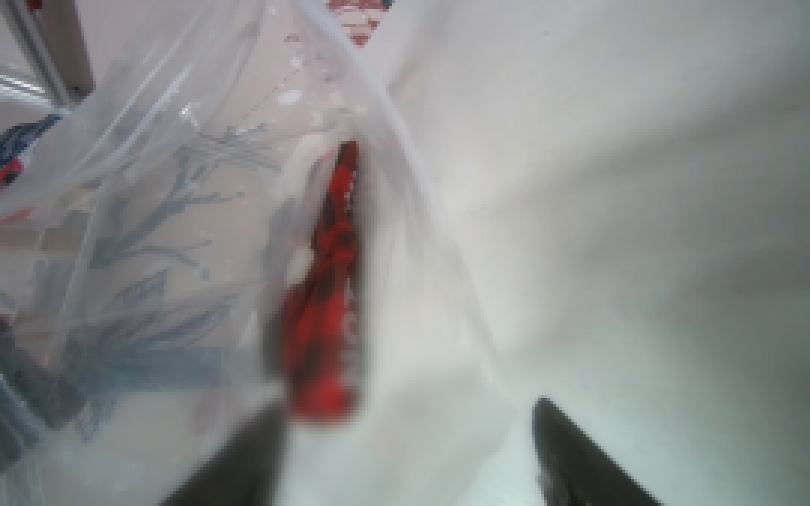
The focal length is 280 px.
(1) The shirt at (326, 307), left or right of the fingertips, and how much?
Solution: Left: 8.5cm.
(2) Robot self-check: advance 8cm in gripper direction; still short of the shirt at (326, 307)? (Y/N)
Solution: Y.
